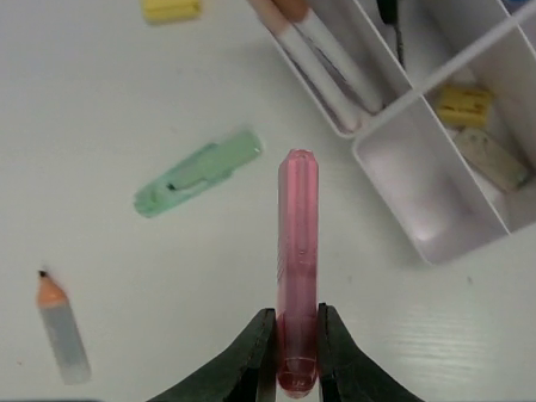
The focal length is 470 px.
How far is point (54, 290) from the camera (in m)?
0.39
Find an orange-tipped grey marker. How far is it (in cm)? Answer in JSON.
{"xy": [54, 305], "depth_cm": 39.2}
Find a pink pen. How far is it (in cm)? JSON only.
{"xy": [297, 173], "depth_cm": 15.3}
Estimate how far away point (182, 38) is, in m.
0.34
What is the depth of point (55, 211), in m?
0.38
